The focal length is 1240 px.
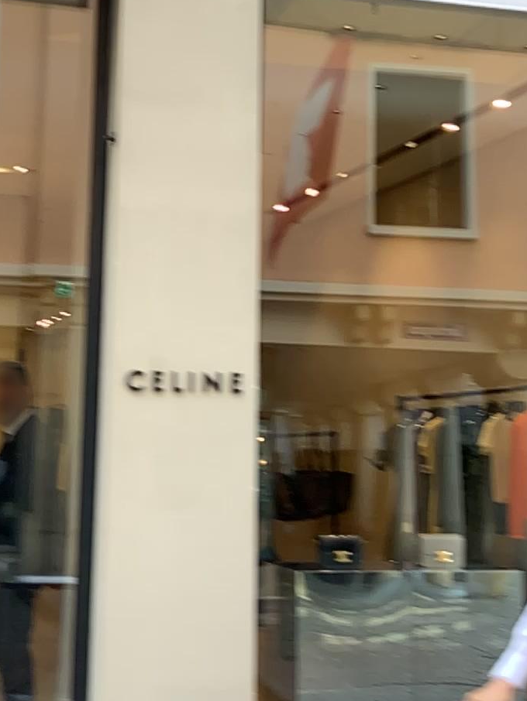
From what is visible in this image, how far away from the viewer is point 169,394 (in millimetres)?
4456

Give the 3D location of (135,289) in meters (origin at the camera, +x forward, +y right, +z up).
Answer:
(4.46, -0.47, 0.22)

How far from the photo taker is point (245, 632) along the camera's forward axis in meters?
4.48

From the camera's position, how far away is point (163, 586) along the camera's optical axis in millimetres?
4402

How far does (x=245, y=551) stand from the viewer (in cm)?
451

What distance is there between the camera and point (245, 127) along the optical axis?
15.2 feet

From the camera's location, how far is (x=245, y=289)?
4579mm

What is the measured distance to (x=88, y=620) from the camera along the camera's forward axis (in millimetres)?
4345

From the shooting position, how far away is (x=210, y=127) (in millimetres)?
4580

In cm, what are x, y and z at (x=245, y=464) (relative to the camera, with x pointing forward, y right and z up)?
(454, -7, -41)

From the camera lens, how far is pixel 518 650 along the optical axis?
3.05m
